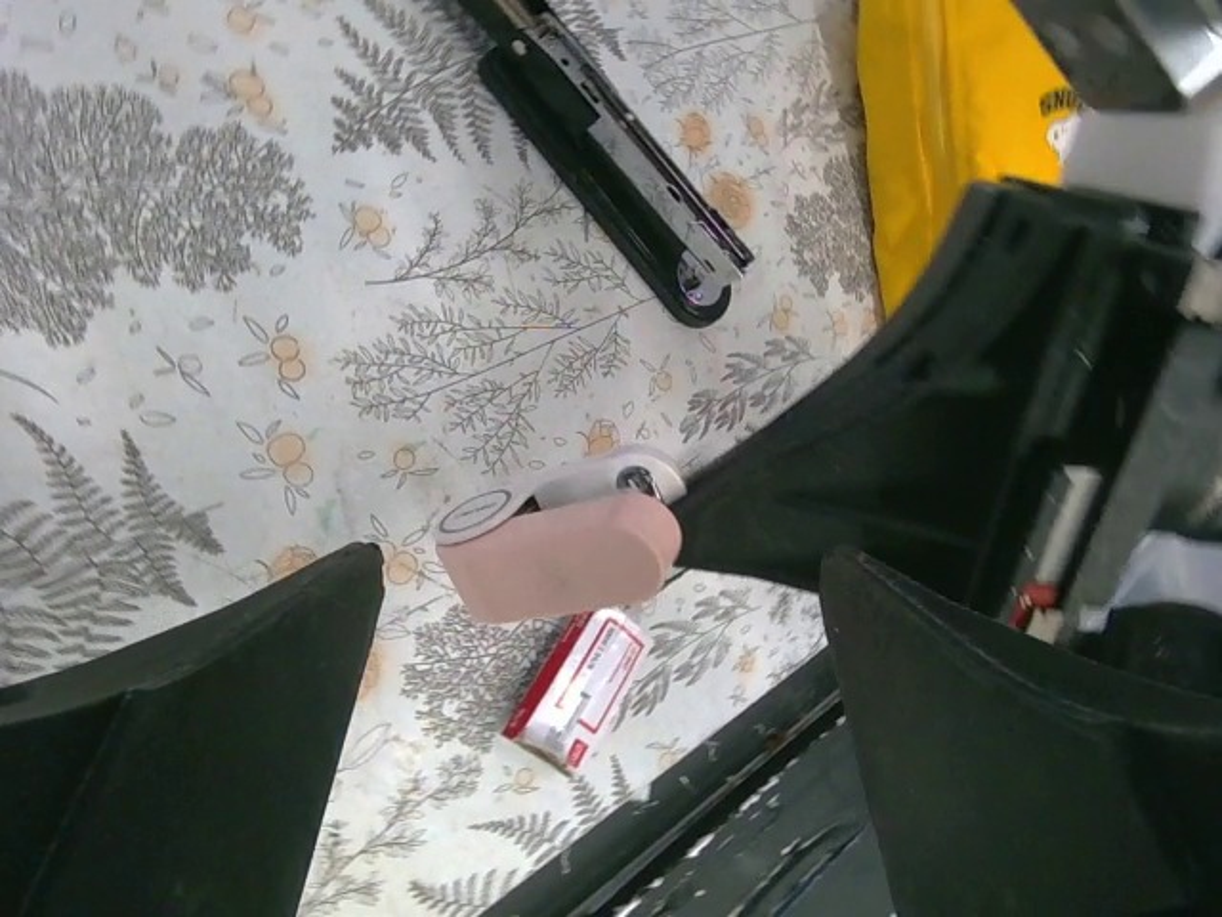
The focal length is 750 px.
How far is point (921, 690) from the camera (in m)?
0.103
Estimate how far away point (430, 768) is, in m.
0.286
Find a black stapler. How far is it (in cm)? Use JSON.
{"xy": [541, 75], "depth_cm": 30.9}
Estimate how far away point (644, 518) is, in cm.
17.0
